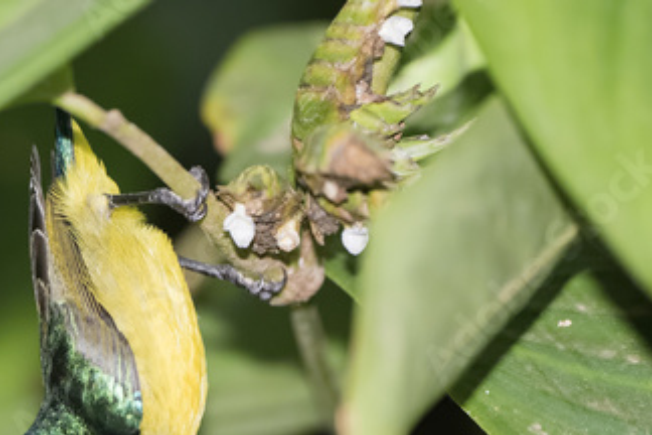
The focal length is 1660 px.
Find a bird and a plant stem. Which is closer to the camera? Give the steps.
Bird: at (101, 355), depth ≈ 31.4 cm
Plant stem: at (168, 178), depth ≈ 26.6 cm
Depths: 26.6 < 31.4
Answer: plant stem
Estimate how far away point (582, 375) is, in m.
0.253
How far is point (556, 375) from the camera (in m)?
0.254
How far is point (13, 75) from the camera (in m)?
0.224
